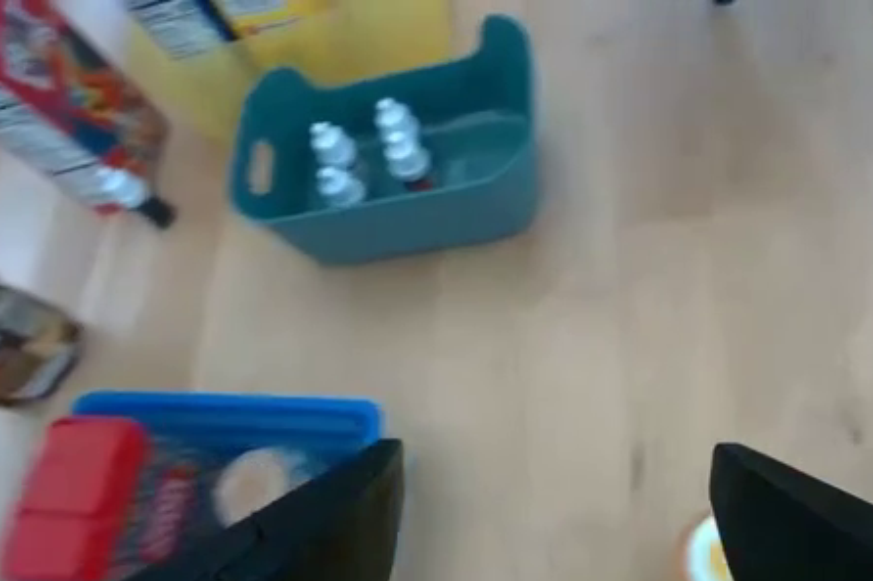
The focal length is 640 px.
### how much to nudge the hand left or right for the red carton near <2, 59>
Just about 26.2 centimeters to the left.

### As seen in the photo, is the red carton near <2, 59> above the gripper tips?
Yes.

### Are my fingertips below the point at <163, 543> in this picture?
No.

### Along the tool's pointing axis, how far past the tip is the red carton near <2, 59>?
Something like 25.3 centimeters.

